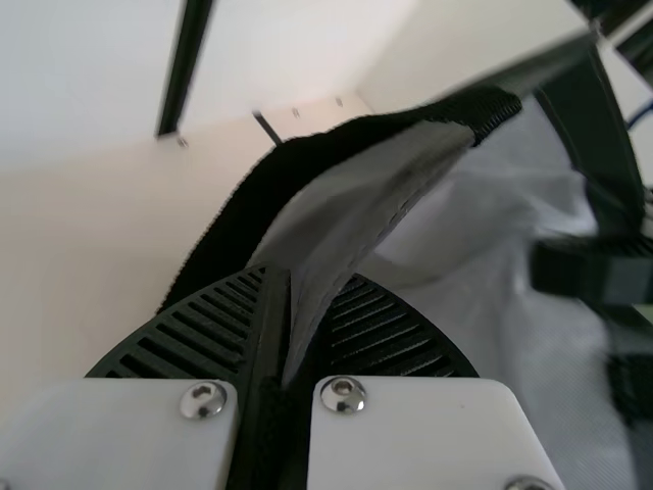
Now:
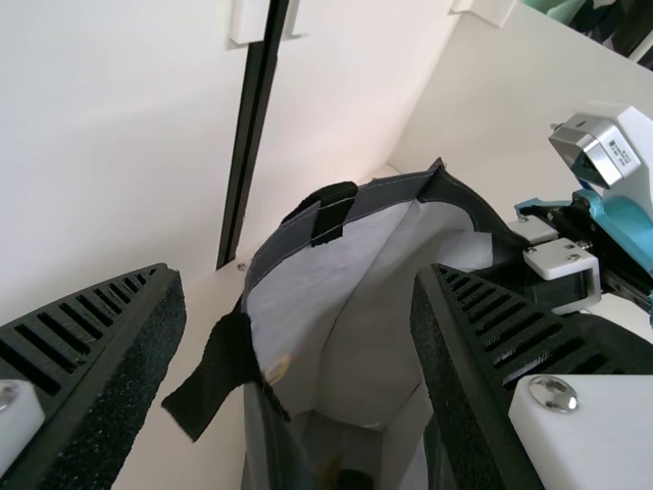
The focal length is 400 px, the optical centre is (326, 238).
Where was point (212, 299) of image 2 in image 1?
[145, 162]
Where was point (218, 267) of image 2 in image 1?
[158, 136]
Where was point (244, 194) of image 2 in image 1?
[192, 61]
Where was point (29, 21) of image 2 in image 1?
out of view
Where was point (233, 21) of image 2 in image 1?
out of view
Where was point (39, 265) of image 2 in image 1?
out of view
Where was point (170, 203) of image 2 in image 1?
[109, 38]
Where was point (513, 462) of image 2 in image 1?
on the gripper
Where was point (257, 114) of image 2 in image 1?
out of view
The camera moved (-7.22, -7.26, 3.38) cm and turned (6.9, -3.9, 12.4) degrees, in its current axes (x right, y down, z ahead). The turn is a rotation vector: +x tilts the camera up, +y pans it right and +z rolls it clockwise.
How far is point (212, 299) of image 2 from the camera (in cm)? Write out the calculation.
In image 1: (145, 162)
Lens distortion: small
Corrected for the turn = (145, 162) rotated by (-6.9, 3.9, -12.4) degrees = (172, 248)
Disparity in y = 248 - 299 = -51 px
Pixels from centre = 248 - 238 = 10 px
Depth = (focal length * move down - pixels from centre * move ahead) / disparity = (400 * (-7.26) - 10 * 3.38) / (-51) = (-2904 - 33.8) / (-51) = -2937.8 / (-51) = 57.6 cm
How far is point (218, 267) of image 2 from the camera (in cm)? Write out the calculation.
In image 1: (158, 136)
Lens distortion: small
Corrected for the turn = (158, 136) rotated by (-6.9, 3.9, -12.4) degrees = (180, 221)
Disparity in y = 221 - 267 = -46 px
Pixels from centre = 221 - 238 = -17 px
Depth = (focal length * move down - pixels from centre * move ahead) / disparity = (400 * (-7.26) - (-17) * 3.38) / (-46) = (-2904 - (-57.46)) / (-46) = -2846.54 / (-46) = 61.9 cm
